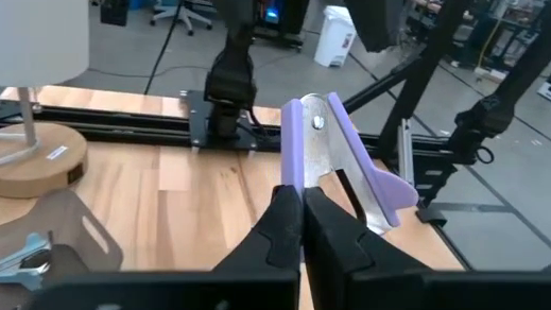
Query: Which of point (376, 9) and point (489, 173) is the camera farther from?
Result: Point (489, 173).
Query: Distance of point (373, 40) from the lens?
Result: Approx. 13.3 cm.
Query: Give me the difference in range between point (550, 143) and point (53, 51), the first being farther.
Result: Approx. 323.9 cm.
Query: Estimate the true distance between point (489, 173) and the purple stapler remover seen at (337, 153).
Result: Approx. 313.6 cm.
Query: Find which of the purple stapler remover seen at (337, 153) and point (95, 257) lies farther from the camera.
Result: Point (95, 257).
